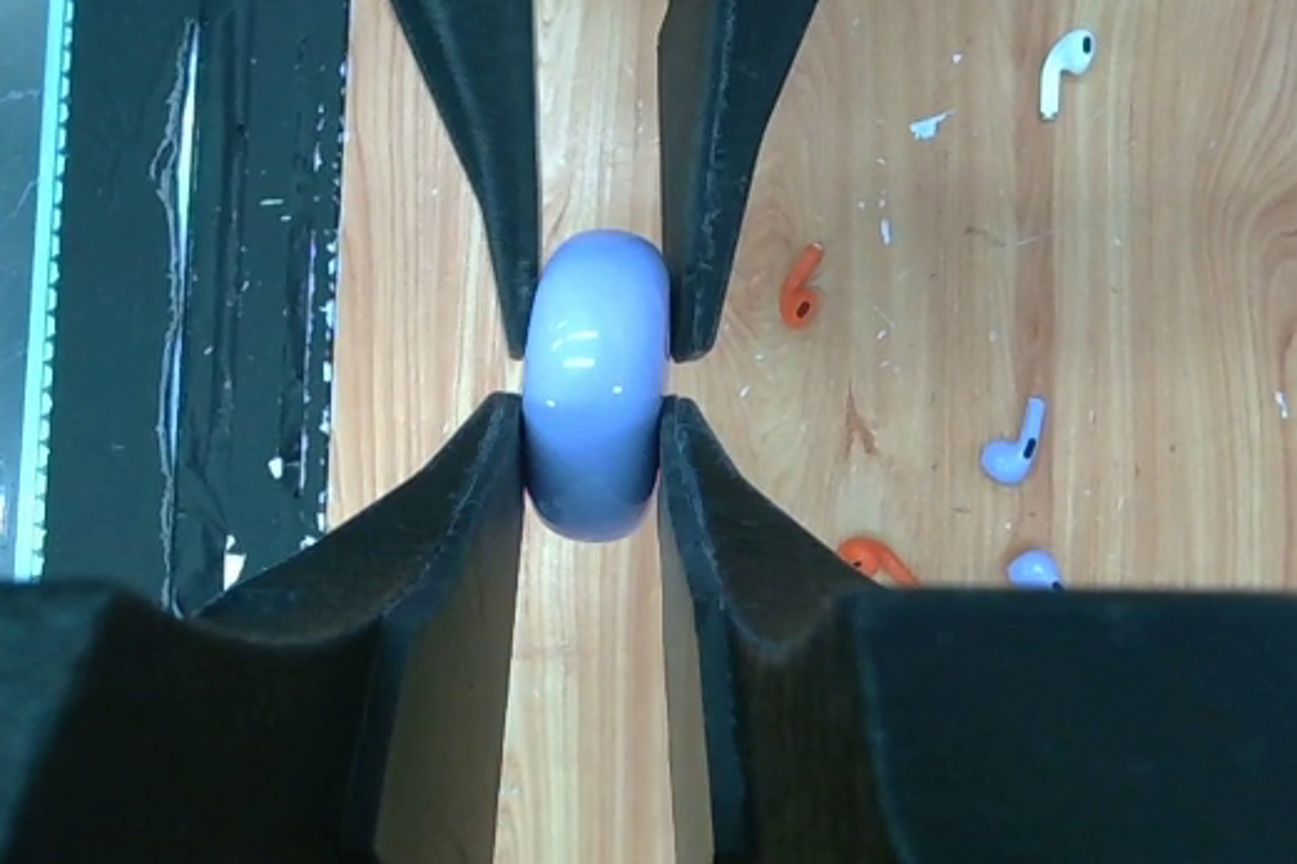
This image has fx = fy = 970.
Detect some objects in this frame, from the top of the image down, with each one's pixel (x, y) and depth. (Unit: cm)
- white earbud: [1074, 51]; 34.6 cm
- orange earbud: [800, 302]; 35.8 cm
- white earbud: [1006, 461]; 34.2 cm

